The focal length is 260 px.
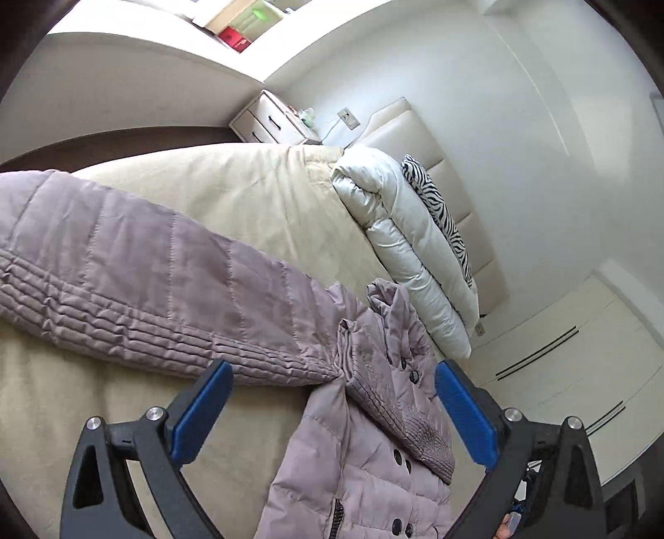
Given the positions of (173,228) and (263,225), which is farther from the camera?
(263,225)

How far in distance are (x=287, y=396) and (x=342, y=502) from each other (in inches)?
4.65

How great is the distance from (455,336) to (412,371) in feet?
2.082

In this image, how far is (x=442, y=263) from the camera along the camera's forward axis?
93.4 centimetres

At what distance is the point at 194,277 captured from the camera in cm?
18.4

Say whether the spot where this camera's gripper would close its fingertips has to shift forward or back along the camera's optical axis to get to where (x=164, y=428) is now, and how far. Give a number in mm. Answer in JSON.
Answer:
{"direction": "back", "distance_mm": 73}

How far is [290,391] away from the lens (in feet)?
0.741

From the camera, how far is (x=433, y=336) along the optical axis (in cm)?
103.4

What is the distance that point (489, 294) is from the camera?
201.9cm

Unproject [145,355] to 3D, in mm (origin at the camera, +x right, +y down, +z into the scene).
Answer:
(-118, 44, 123)

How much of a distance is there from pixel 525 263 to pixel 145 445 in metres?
2.683

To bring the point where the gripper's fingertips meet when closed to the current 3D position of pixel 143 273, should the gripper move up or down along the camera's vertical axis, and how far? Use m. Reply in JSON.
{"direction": "up", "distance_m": 0.043}

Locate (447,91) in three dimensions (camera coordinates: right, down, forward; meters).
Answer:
(0.910, -1.543, 1.441)

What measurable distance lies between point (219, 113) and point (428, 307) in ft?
5.414

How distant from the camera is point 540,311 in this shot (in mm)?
2132

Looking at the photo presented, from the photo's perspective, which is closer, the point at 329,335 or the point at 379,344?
the point at 329,335

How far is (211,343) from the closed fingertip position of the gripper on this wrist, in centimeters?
9.6

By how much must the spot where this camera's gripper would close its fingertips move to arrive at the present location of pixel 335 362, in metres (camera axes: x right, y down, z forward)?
(0.002, 0.051, 0.141)

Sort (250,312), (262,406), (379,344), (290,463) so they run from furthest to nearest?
(379,344) → (250,312) → (262,406) → (290,463)

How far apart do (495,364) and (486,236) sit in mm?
1353

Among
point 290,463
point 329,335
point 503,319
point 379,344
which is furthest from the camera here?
point 503,319

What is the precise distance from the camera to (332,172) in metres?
0.863

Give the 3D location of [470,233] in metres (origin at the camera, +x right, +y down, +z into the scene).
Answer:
(1.095, -0.411, 1.795)

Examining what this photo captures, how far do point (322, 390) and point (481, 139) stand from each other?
220.2cm

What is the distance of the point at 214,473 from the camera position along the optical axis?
12.5 centimetres

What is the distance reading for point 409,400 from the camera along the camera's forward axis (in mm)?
407

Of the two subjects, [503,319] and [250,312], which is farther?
[503,319]
